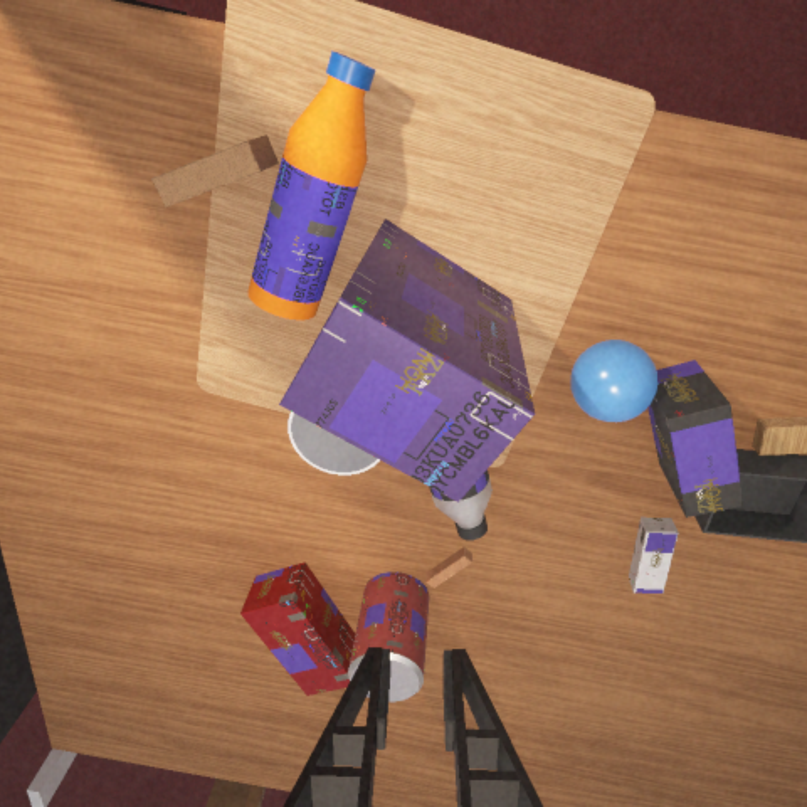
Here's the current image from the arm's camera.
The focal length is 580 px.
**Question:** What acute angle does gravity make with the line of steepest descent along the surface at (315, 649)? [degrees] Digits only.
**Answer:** 89

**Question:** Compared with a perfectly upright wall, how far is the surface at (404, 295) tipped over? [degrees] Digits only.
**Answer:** 0

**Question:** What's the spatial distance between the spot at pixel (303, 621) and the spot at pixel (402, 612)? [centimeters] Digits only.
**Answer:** 10.9

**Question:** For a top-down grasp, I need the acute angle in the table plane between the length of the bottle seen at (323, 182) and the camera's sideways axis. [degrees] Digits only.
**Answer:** 69

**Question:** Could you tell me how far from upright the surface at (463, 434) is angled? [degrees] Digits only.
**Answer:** 90

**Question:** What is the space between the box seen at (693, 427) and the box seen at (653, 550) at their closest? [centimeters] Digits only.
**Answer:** 6.4

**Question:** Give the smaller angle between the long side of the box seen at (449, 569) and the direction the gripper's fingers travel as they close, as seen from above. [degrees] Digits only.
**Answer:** 47

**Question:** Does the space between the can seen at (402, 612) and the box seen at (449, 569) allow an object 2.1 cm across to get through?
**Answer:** No

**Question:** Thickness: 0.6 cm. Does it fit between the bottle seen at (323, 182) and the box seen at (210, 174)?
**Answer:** Yes

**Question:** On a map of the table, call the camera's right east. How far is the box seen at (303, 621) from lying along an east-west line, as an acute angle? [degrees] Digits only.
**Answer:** 65

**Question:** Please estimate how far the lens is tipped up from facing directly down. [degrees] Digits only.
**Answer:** 30

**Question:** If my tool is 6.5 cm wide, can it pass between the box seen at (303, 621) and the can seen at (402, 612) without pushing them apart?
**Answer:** No

